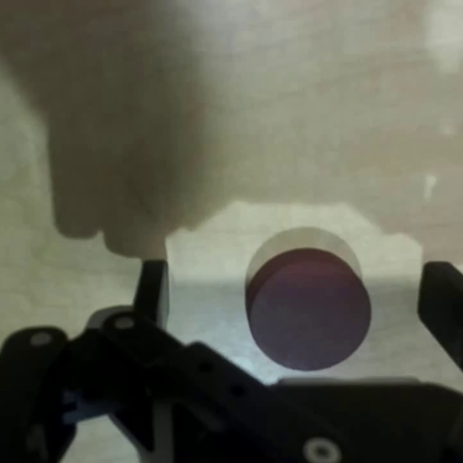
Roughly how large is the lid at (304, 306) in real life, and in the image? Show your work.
Physical size ≈ 3.8 cm
Edge pixels: (265, 267), (351, 354)
Size in the image = √((351 − 265)² + (354 − 267)²) = 122 px
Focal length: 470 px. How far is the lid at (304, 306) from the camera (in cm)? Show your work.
Depth = focal length × physical size / size in the image = 470 × 3.8 / 122 = 14.6 cm
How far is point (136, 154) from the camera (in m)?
0.15
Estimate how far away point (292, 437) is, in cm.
7.2
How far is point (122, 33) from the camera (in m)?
0.14
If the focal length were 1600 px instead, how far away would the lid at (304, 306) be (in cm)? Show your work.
Depth = focal length × physical size / size in the image = 1600 × 3.8 / 122 = 49.8 cm
